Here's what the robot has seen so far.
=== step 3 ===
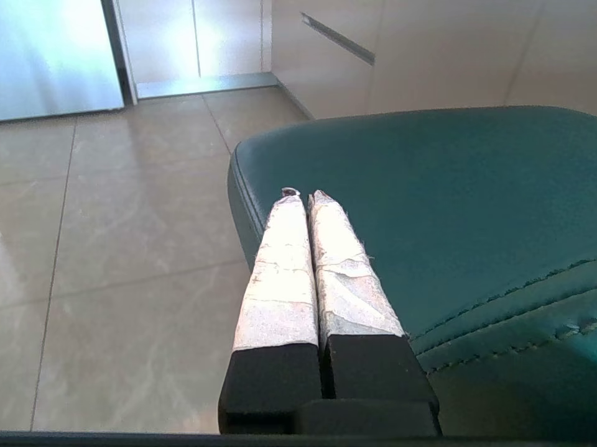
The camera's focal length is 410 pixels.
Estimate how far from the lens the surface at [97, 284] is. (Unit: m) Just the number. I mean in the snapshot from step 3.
1.03
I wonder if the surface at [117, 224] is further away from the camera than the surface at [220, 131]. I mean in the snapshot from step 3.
no
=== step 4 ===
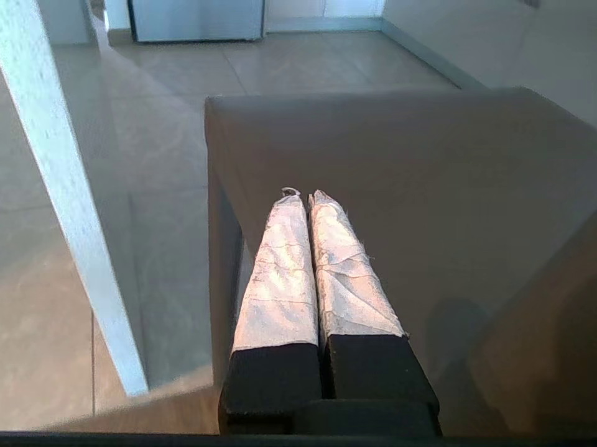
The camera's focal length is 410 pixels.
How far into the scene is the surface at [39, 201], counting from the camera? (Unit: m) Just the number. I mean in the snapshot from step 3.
1.29
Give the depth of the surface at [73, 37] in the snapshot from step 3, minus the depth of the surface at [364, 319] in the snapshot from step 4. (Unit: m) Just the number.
1.43
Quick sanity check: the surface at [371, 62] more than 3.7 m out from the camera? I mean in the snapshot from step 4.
no
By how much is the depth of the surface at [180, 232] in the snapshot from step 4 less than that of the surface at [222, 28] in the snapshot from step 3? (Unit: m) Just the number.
0.78
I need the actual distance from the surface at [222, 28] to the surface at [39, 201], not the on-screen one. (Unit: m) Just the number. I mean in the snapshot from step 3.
1.11
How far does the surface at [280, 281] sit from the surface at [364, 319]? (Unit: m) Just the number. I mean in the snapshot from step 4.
0.02
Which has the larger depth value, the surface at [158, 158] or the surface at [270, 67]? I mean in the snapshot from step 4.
surface at [270, 67]
